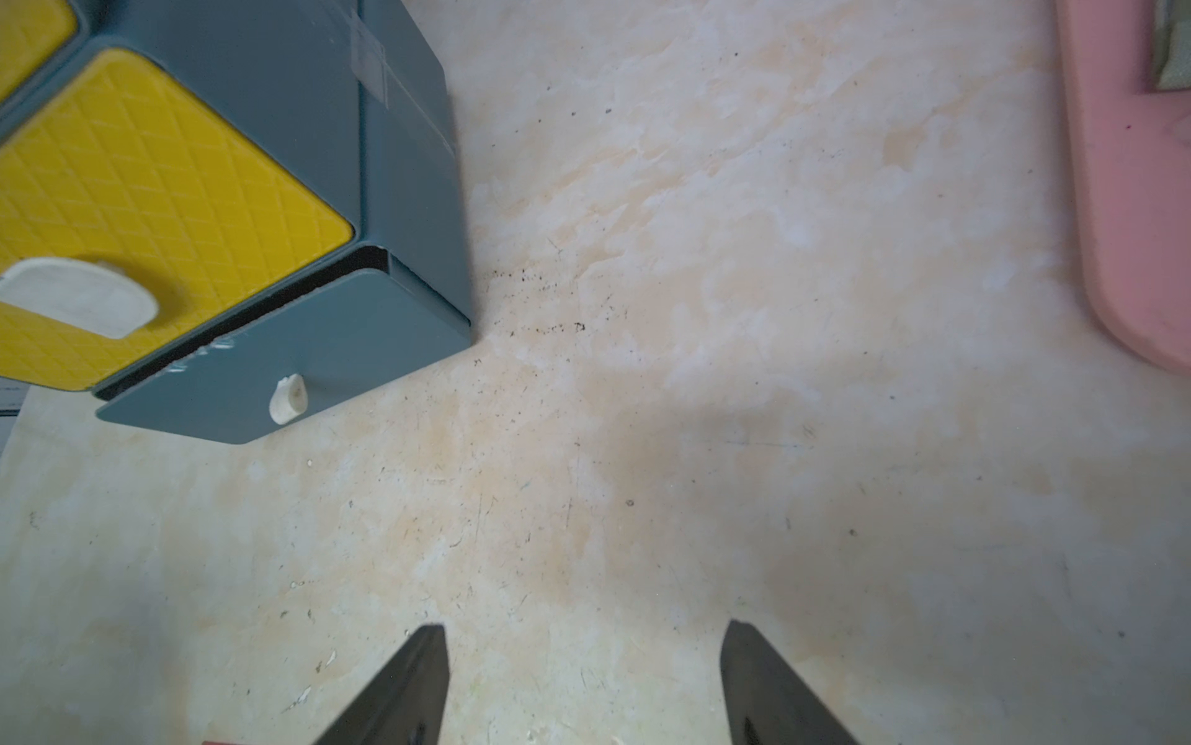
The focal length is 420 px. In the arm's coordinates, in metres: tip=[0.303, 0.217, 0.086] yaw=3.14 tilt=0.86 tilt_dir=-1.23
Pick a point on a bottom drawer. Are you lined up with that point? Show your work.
Bottom drawer: at (289, 348)
Spot straight below the gripper: (660, 595)
Gap right in the picture ≈ -0.157 m
Gap up in the picture ≈ 0.097 m
Picture right, in the arm's axes = (cos(yaw), sin(yaw)) = (cos(3.14), sin(3.14)) = (-1.000, 0.002)
Picture up, in the arm's axes = (-sin(yaw), cos(yaw)) = (-0.002, -1.000)
Move = gap right · picture right + gap up · picture up = -0.157 · (-1.000, 0.002) + 0.097 · (-0.002, -1.000) = (0.157, -0.097) m
New position = tip + move = (0.303, 0.217) + (0.157, -0.097) = (0.460, 0.120) m
Distance to move = √(0.157² + (-0.097)²) = 0.185 m
Lined up (within 0.02 m)? 0.185 ≥ 0.02, so no
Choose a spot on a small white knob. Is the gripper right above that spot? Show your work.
Small white knob: at (287, 400)
Spot straight below the gripper: (660, 595)
Gap right in the picture ≈ -0.170 m
Gap up in the picture ≈ 0.079 m
Picture right, in the arm's axes = (cos(yaw), sin(yaw)) = (cos(3.14), sin(3.14)) = (-1.000, 0.002)
Picture up, in the arm's axes = (-sin(yaw), cos(yaw)) = (-0.002, -1.000)
Move = gap right · picture right + gap up · picture up = -0.170 · (-1.000, 0.002) + 0.079 · (-0.002, -1.000) = (0.170, -0.079) m
New position = tip + move = (0.303, 0.217) + (0.170, -0.079) = (0.473, 0.138) m
Distance to move = √(0.170² + (-0.079)²) = 0.187 m
Lined up (within 0.02 m)? 0.187 ≥ 0.02, so no
